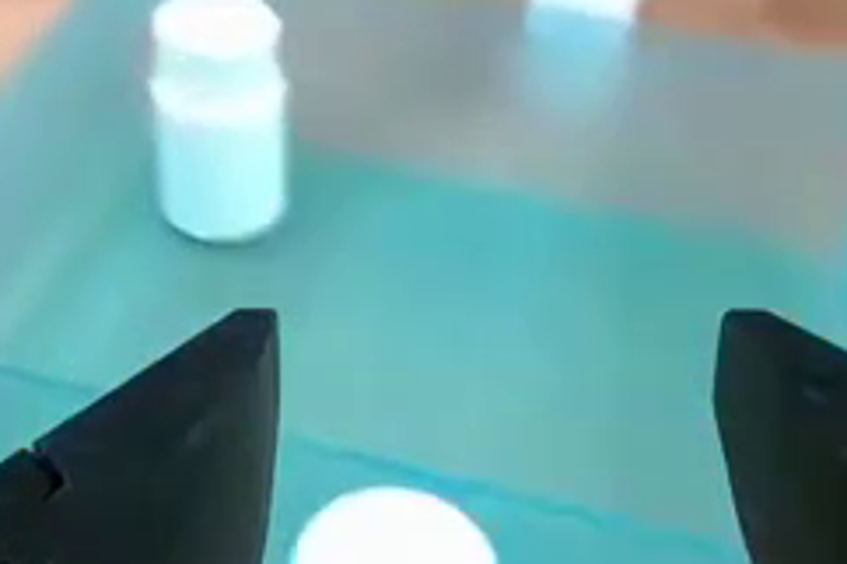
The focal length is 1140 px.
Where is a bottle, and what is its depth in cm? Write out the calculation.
Pixel: (218, 29)
Edges: (155, 117), (285, 117)
Size in pixels = 285 − 155 = 130 px
Actual size ≈ 3.8 cm
Distance from the camera = focal length × actual size / size in pixels = 1140 × 3.8 / 130 = 33.3 cm
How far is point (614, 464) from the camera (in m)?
0.299
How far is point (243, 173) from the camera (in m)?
0.345
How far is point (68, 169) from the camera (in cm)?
35.1
